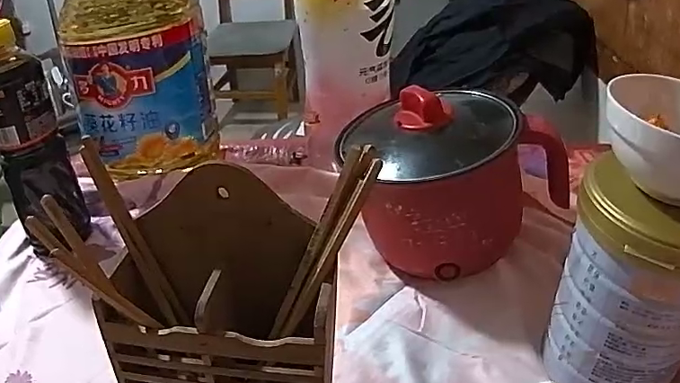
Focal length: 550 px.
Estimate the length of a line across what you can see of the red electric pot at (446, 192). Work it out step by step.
Real span ~ 17.0 cm
Edges: (427, 87), (430, 279)
Span in pixels = sqrt((430 - 427)**2 + (279 - 87)**2) = 192 px
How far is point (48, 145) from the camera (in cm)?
53.6
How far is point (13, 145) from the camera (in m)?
0.51
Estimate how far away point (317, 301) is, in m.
0.31
